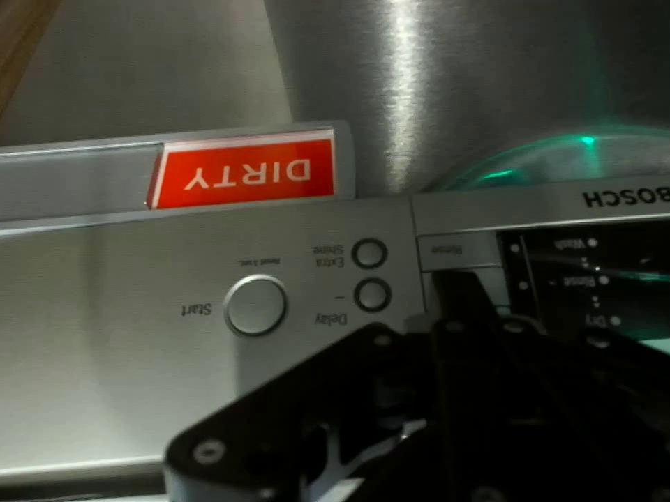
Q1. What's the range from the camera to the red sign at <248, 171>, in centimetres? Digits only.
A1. 22.6

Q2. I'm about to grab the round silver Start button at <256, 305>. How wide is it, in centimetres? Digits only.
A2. 2.3

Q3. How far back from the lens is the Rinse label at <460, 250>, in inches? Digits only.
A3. 7.3

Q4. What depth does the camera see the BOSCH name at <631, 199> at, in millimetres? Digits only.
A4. 194

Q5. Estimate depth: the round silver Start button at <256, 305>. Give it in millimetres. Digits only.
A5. 181

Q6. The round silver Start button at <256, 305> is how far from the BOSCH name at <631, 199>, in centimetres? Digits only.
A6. 14.6

